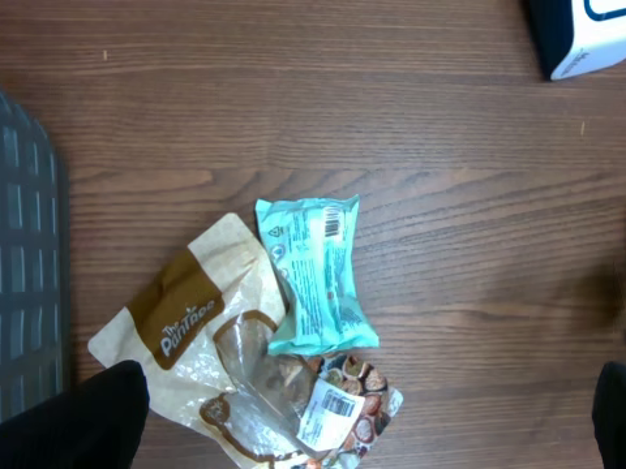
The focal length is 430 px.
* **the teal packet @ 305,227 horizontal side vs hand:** left
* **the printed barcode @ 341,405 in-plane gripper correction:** 0.7 inches to the left, 6.9 inches down
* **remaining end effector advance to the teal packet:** 9.2 inches
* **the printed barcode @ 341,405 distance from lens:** 12.2 inches
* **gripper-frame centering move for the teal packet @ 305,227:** 1.8 inches to the left, 2.8 inches down
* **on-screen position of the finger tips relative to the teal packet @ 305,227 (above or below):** below
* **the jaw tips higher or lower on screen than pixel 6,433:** higher
